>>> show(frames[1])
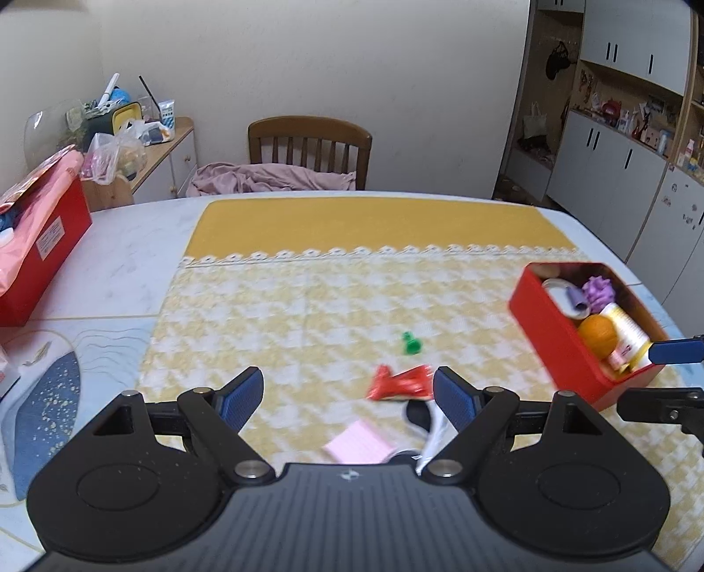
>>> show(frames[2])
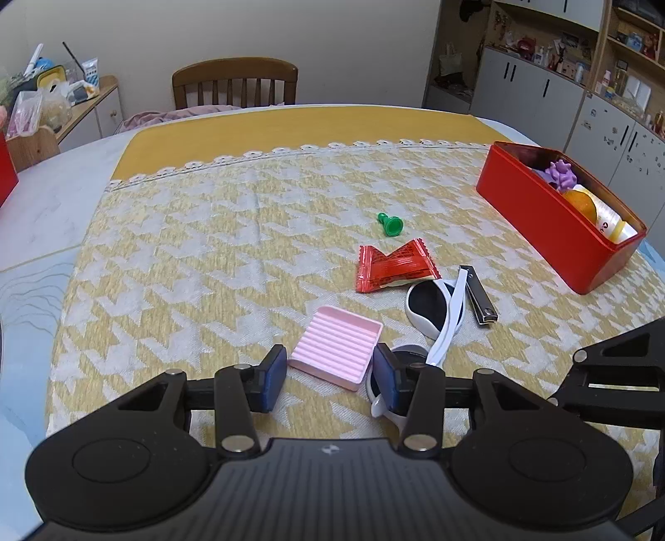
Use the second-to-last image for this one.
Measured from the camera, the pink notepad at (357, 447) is 10 in away.
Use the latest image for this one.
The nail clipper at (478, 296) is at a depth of 8 in.
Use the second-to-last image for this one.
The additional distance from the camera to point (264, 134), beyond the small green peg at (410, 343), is 29 in.
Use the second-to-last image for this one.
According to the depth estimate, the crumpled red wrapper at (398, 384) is 11 in from the camera.
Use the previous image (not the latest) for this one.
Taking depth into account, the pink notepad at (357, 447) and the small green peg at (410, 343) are 5 in apart.
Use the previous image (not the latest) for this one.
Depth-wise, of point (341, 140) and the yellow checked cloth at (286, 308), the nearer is the yellow checked cloth at (286, 308).
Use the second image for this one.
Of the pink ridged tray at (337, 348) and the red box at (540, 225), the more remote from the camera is the red box.
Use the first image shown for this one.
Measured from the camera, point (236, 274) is 16 in away.
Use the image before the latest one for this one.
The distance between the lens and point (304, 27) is 33 in.
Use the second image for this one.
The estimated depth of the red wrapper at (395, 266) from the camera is 8 in.
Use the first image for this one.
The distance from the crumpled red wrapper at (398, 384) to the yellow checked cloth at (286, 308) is 6 in.
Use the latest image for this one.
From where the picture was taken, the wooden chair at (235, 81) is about 35 in away.
